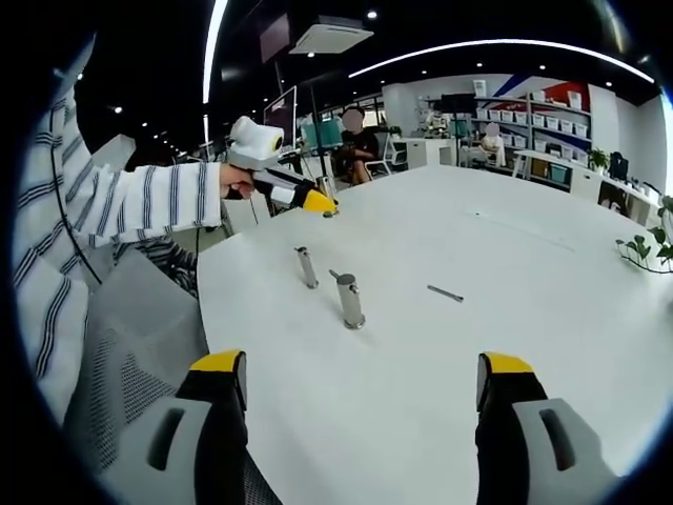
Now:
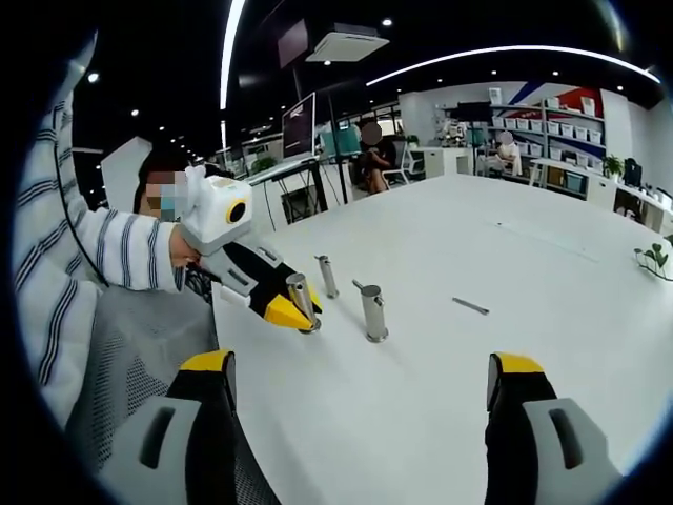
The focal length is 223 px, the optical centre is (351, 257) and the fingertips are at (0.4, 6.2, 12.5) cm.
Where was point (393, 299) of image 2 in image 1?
[370, 287]
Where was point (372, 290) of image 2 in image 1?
[347, 279]
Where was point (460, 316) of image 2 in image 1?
[436, 303]
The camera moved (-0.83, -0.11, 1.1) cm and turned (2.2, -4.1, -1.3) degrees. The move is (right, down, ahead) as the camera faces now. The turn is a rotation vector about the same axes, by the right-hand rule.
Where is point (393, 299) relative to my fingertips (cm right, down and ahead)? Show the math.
Match in image 1: (370, 287)
Lens distortion: small
Without the rotation = (370, 287) rotated by (-2.2, 4.1, 1.3) degrees = (386, 297)
Shift in x = 386 - 393 = -7 px, too small to triangulate
Depth ~ 29.2 cm
Right of the camera ~ 5.7 cm
Down from the camera ~ 5.6 cm
Offset = (right, down, depth) - fingertips = (5.7, 5.6, 29.2) - (0.4, 6.2, 12.5) = (5.3, -0.6, 16.7) cm
Would closing now pinch that exact spot? no
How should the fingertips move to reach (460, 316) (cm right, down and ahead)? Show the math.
Match in image 1: (436, 303)
Lens distortion: too large to triangulate
Depth ~ 23.9 cm
Right of the camera ~ 13.1 cm
Down from the camera ~ 7.0 cm
Offset = (right, down, depth) - fingertips = (13.1, 7.0, 23.9) - (0.4, 6.2, 12.5) = (12.7, 0.8, 11.4) cm
Would closing now pinch that exact spot? no
